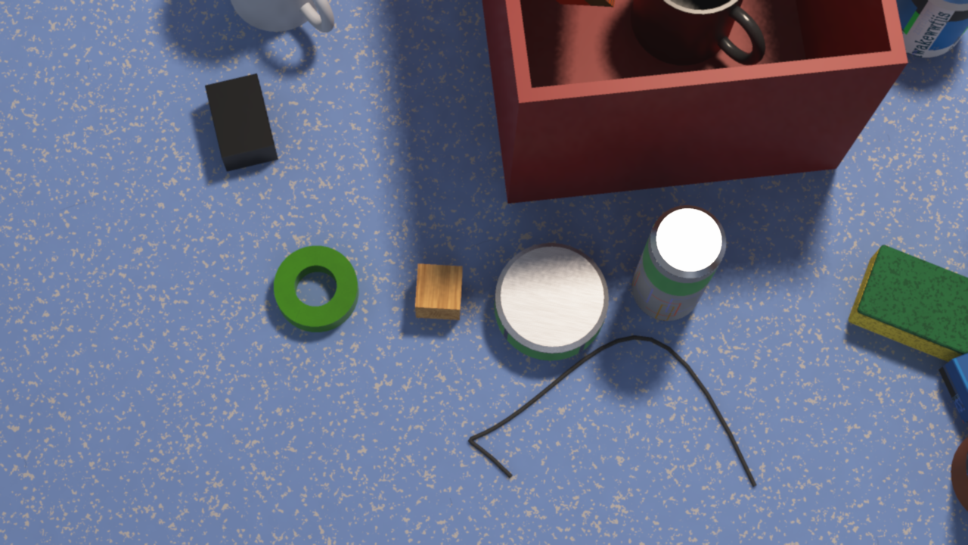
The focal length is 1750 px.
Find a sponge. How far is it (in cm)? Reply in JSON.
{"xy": [913, 303], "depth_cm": 130.4}
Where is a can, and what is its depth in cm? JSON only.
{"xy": [678, 262], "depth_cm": 120.8}
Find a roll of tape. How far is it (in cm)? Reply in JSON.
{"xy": [308, 265], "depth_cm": 132.1}
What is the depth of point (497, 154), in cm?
136.8
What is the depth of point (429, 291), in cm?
130.3
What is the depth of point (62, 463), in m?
1.297
